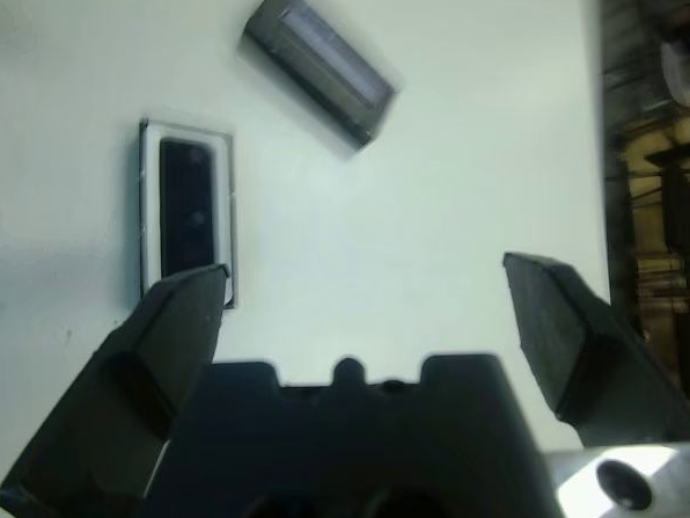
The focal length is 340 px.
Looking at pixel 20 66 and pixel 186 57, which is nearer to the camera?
pixel 20 66

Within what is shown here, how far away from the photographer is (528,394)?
1.315 feet

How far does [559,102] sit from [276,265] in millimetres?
563

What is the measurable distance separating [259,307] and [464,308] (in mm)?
227

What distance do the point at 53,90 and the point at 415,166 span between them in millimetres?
290

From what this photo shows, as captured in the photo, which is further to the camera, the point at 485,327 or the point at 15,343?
the point at 485,327

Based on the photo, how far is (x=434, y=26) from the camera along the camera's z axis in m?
0.411

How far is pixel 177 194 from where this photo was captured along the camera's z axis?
217mm

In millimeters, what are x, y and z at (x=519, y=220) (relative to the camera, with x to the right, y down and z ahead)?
(233, -51, 453)

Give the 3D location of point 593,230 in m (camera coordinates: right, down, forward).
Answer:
(0.420, -0.049, 0.566)

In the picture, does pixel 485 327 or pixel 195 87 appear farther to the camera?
pixel 485 327

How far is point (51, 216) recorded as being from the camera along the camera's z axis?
0.200 metres

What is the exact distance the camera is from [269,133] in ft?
0.925

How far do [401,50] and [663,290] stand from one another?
8.297 feet

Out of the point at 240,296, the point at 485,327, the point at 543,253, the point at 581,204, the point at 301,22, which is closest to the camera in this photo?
the point at 240,296

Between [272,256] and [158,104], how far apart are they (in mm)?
125

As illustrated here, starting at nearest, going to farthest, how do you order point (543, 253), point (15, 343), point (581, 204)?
point (15, 343), point (543, 253), point (581, 204)

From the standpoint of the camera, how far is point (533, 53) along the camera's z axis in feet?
1.750

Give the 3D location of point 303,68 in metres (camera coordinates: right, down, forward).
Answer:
(-0.031, -0.146, 0.275)

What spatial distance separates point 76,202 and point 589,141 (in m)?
0.735

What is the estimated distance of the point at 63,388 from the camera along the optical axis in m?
0.189

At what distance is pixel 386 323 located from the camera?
311mm

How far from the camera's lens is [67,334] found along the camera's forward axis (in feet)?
0.639
